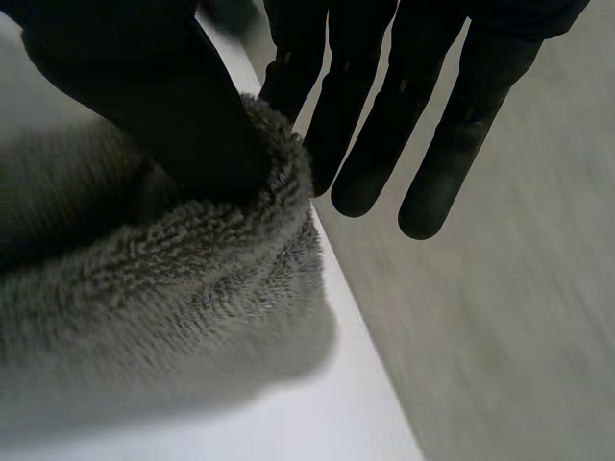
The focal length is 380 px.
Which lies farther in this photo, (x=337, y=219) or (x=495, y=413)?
(x=337, y=219)

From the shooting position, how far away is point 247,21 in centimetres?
70.6

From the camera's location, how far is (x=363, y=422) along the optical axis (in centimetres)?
45.7

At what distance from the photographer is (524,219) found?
55.5 centimetres

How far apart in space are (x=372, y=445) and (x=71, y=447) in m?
0.37

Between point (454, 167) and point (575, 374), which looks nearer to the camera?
point (454, 167)

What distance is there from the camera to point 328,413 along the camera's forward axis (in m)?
0.39

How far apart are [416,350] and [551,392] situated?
187 mm

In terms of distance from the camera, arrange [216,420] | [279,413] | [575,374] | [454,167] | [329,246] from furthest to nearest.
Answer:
1. [329,246]
2. [575,374]
3. [279,413]
4. [216,420]
5. [454,167]

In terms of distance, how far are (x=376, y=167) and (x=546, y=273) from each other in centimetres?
51.9

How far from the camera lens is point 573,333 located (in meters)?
0.52

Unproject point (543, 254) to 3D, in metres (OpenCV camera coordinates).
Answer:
(0.345, 0.040, 0.541)

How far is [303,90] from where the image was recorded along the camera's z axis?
139mm

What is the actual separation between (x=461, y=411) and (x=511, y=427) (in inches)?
2.66

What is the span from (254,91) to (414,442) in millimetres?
659

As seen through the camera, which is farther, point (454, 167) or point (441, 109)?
point (441, 109)

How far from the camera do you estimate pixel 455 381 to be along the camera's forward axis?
0.58 meters

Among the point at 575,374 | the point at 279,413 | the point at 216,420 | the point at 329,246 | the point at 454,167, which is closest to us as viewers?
the point at 454,167

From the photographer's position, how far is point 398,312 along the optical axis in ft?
2.04

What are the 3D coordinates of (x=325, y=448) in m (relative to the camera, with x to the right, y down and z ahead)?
(0.020, 0.210, 0.357)

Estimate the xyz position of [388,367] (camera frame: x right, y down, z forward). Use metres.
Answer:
(0.139, 0.230, 0.620)

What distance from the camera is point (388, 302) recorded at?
0.63 m

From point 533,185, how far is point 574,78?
0.537 ft
